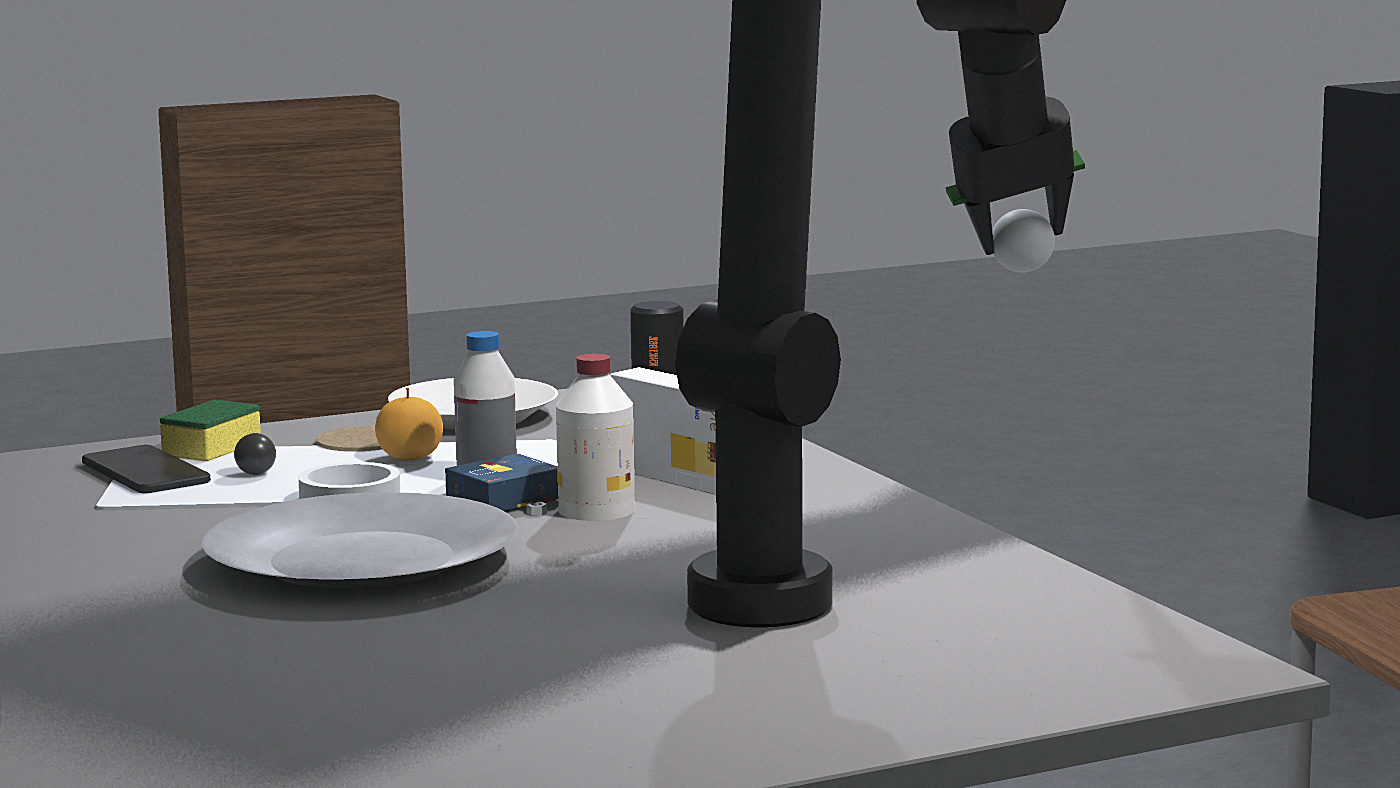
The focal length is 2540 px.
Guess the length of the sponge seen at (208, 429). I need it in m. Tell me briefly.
My estimate is 0.10 meters.
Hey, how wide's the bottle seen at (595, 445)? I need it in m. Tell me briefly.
0.07 meters, roughly.
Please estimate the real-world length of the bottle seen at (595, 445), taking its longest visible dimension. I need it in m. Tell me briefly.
About 0.15 meters, I think.
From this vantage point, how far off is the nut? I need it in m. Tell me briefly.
Around 2.28 meters.
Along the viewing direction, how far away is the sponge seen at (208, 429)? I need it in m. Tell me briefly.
Its depth is about 2.48 meters.
